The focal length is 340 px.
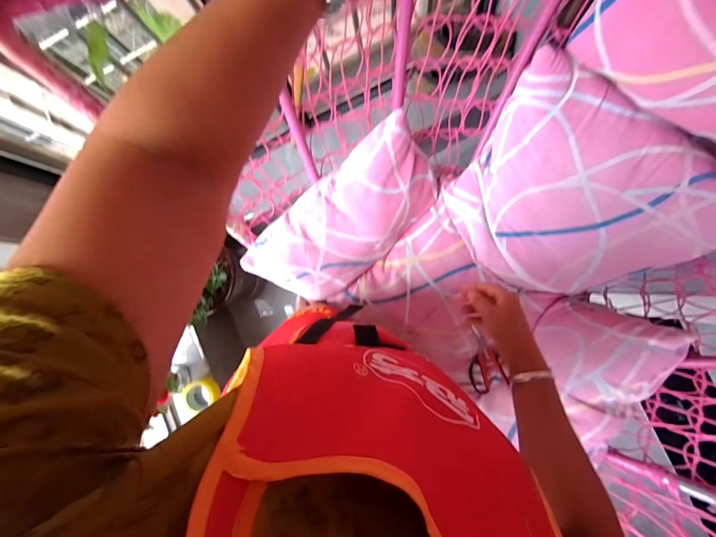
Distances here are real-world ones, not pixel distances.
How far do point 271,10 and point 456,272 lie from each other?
65.7cm

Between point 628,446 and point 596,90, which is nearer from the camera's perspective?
point 596,90

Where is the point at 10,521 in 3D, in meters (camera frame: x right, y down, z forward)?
(-0.091, 0.067, 0.089)

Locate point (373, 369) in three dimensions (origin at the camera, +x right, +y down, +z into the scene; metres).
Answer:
(0.011, 0.070, 0.238)

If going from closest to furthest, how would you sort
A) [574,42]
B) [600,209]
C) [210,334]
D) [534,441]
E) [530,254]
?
[534,441] → [574,42] → [600,209] → [530,254] → [210,334]

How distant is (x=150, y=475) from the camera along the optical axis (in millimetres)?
113

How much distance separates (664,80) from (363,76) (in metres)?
0.43

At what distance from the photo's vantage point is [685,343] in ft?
1.83

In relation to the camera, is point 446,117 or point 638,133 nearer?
point 638,133

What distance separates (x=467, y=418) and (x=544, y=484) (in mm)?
194

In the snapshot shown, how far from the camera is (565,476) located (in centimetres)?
35.3

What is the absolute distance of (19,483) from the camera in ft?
0.31

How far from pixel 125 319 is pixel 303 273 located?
0.57 m

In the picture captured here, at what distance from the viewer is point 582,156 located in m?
0.57

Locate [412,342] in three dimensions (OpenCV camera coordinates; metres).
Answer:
(0.125, 0.168, 0.772)

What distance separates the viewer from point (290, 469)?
0.15m

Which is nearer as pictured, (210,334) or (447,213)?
(447,213)

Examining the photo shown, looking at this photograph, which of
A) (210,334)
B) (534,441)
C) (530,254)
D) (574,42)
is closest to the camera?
(534,441)

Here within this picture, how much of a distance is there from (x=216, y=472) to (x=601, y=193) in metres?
0.68

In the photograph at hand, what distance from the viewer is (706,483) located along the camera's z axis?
0.52m

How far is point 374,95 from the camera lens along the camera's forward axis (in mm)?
650

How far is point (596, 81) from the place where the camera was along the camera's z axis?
1.740 feet

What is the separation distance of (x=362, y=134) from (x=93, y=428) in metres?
0.67
